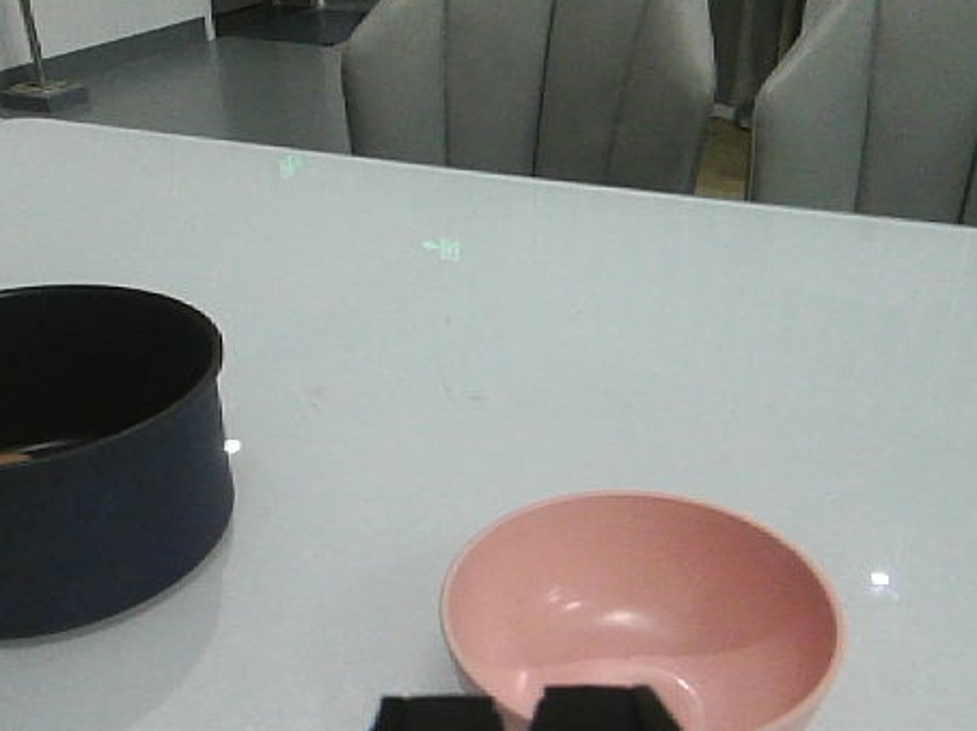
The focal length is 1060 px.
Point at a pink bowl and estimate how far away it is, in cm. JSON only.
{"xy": [667, 594], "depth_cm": 41.3}
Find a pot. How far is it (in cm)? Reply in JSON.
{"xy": [20, 469], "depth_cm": 37.3}
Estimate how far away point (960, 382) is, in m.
0.603
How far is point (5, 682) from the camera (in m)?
0.409
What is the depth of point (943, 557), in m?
0.470
